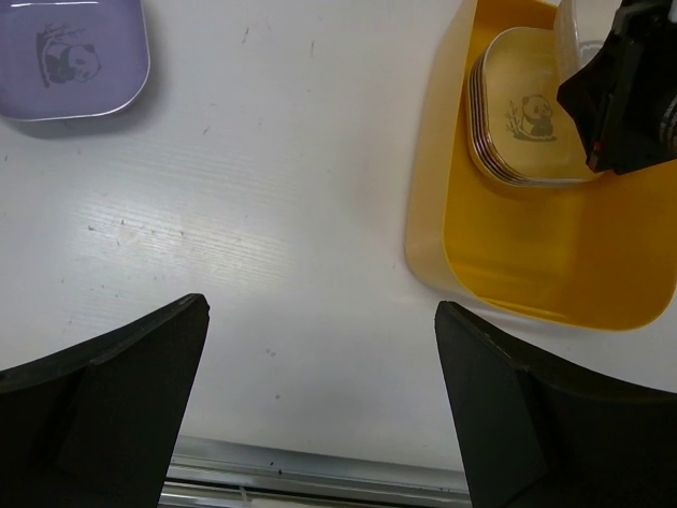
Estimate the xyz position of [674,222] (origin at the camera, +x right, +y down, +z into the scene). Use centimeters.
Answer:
(27.6, -2.6, 34.5)

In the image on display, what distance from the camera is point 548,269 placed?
43.8 centimetres

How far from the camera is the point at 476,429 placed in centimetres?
10.7

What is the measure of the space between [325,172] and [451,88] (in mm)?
136

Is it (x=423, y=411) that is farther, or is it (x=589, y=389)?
(x=423, y=411)

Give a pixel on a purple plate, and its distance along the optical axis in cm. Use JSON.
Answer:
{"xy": [69, 56], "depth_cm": 36.6}

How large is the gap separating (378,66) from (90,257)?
1.063ft

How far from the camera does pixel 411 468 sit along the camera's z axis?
1.305ft

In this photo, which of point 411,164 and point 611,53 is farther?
point 411,164

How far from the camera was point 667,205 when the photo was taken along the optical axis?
35.4cm

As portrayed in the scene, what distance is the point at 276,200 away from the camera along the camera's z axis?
1.288ft

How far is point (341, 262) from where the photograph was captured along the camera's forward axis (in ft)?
1.309

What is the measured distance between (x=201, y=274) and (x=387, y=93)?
9.91 inches

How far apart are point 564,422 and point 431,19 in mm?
468

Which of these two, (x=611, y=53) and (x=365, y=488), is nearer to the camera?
(x=611, y=53)

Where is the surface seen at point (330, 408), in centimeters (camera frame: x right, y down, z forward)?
(-0.7, 14.2, 38.5)

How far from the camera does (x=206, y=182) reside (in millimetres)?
382

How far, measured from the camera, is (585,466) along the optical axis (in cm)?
6.2
